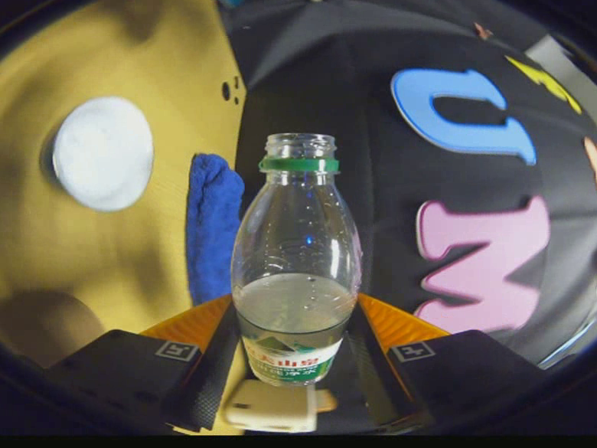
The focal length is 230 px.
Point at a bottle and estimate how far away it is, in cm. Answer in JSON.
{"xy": [295, 273], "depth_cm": 9.8}
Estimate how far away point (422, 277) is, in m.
0.404
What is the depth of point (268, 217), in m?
0.102
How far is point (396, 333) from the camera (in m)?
0.088
